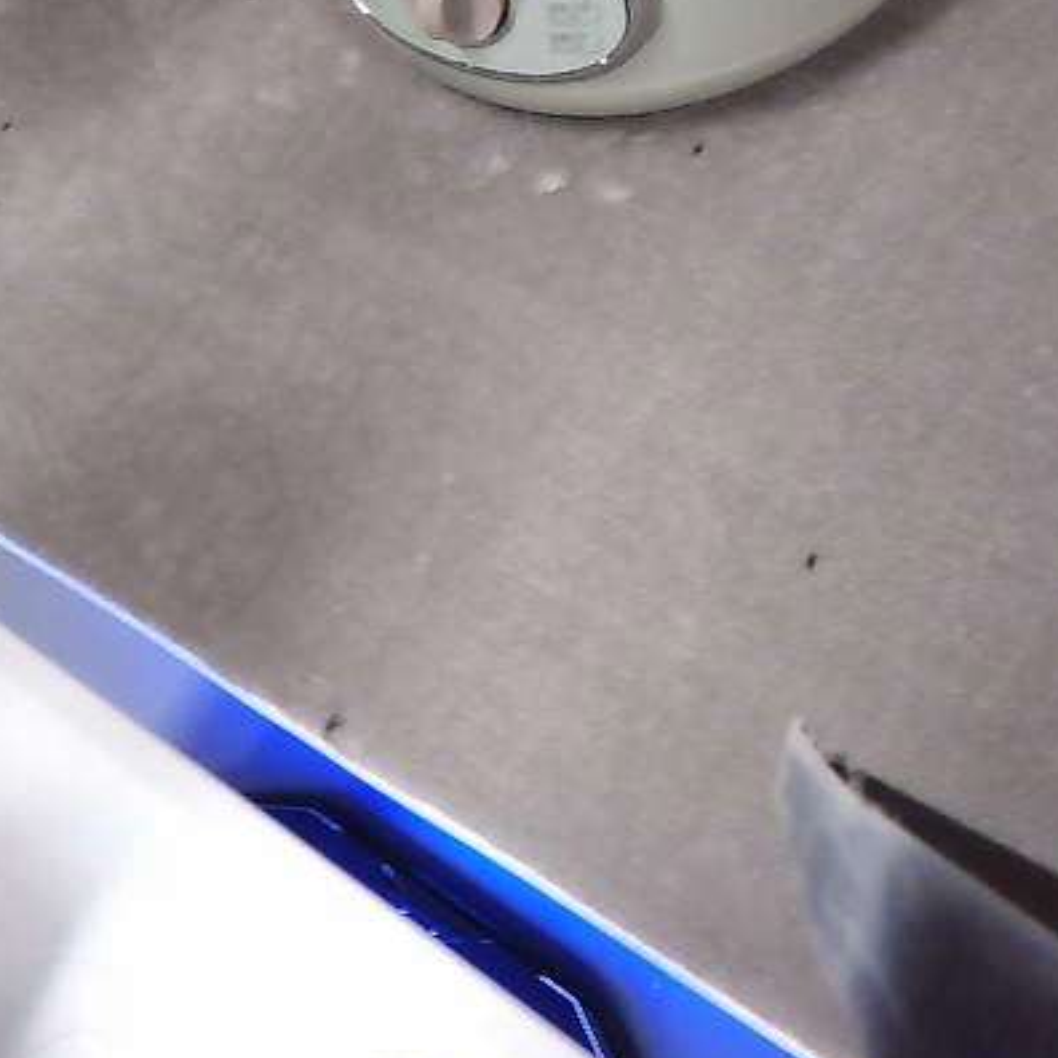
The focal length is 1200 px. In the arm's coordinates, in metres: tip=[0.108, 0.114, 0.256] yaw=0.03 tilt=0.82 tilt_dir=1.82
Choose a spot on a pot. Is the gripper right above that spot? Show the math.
Pot: at (634, 6)
Going straight down, the gripper lands at: (569, 956)
Offset right in the picture ≈ 0.041 m
Offset up in the picture ≈ 0.271 m
Picture right, in the arm's axes = (cos(yaw), sin(yaw)) = (cos(0.03), sin(0.03)) = (1.000, 0.030)
Picture up, in the arm's axes = (-sin(yaw), cos(yaw)) = (-0.030, 1.000)
Move = offset right × picture right + offset up × picture up = 0.041 × (1.000, 0.030) + 0.271 × (-0.030, 1.000) = (0.033, 0.272) m
Target = tip + move = (0.108, 0.114) + (0.033, 0.272) = (0.141, 0.386) m
Length of the move = √(0.033² + 0.272²) = 0.274 m
Lined up (within 0.02 m)? 0.274 ≥ 0.02, so no
